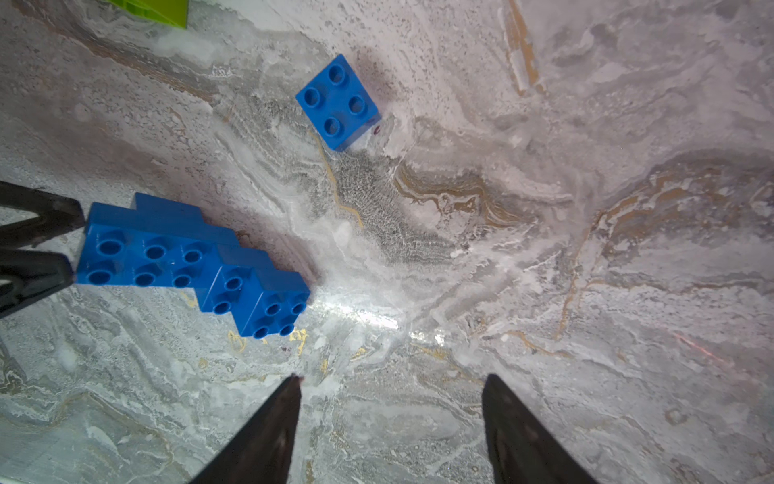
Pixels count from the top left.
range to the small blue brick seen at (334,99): 14.0 cm.
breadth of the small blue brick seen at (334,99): 3.2 cm.
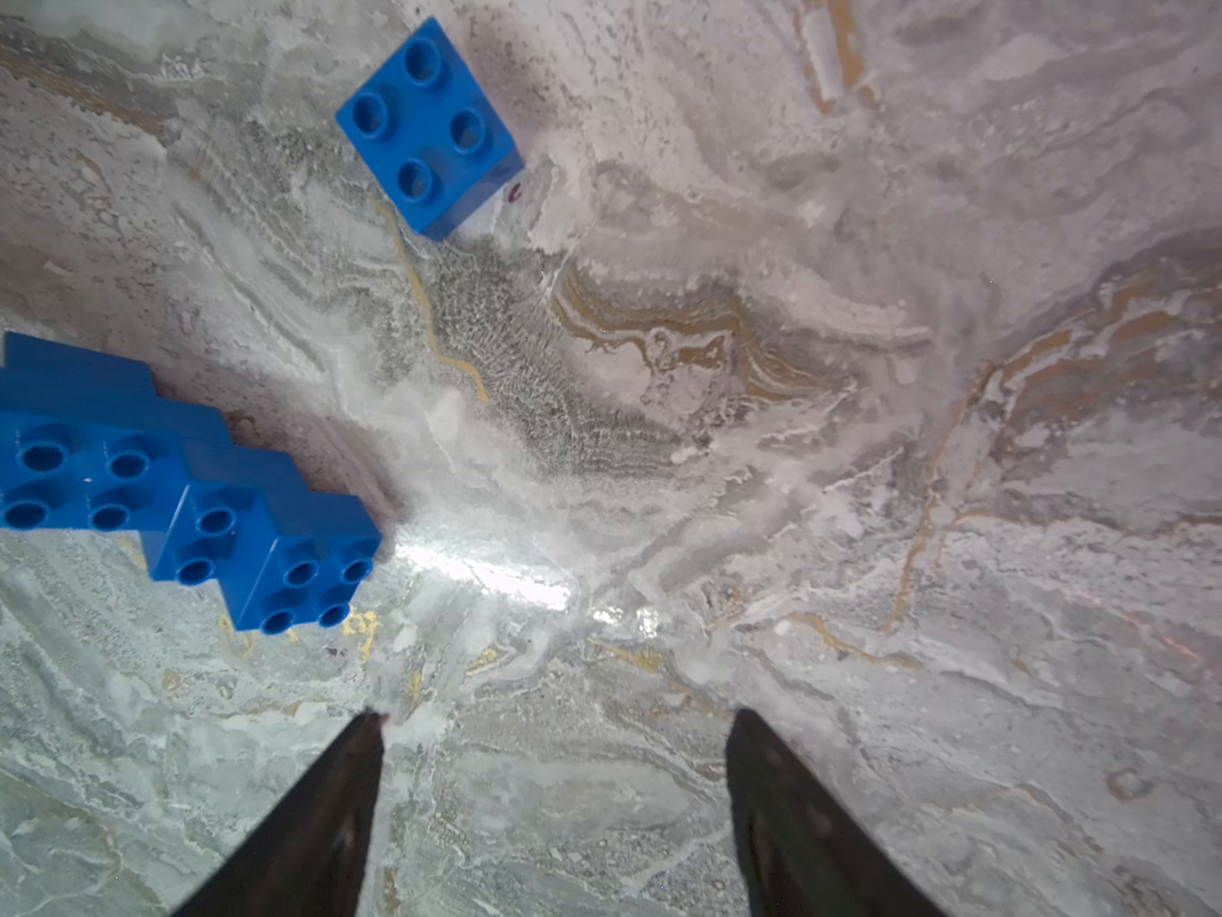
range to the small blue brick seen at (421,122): 12.0 cm.
